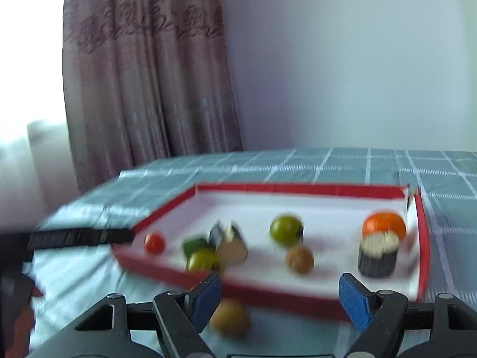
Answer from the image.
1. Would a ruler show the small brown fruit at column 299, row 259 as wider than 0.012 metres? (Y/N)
Y
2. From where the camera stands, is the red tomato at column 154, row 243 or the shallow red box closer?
shallow red box
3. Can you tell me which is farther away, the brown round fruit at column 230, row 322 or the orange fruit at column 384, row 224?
orange fruit
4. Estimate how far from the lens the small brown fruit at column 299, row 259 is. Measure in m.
0.237
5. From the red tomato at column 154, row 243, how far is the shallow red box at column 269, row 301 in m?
0.171
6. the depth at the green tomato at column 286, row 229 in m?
0.276
